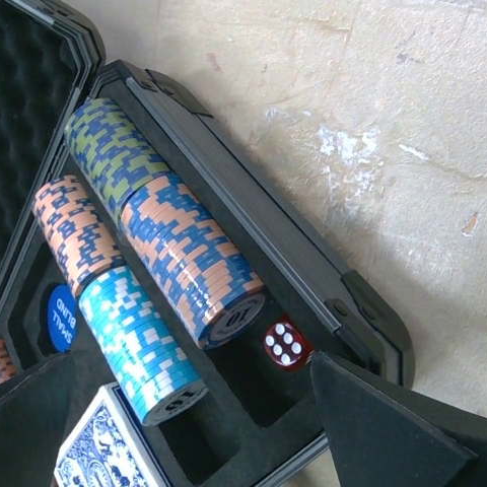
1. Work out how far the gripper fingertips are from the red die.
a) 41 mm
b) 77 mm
a
